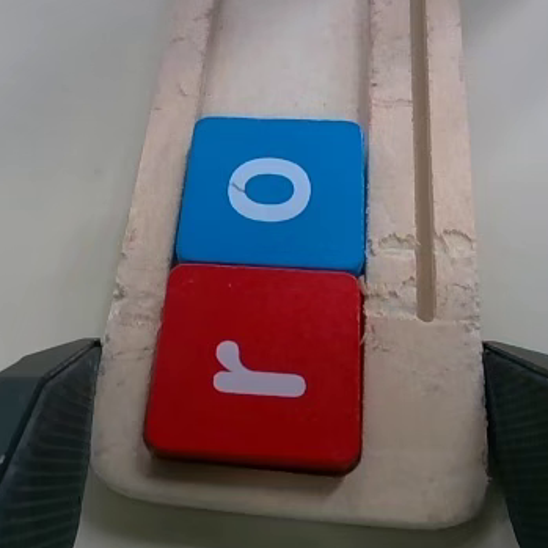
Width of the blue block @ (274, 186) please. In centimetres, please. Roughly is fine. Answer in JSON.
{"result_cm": 3}
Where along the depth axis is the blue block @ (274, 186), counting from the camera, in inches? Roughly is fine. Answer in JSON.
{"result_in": 4}
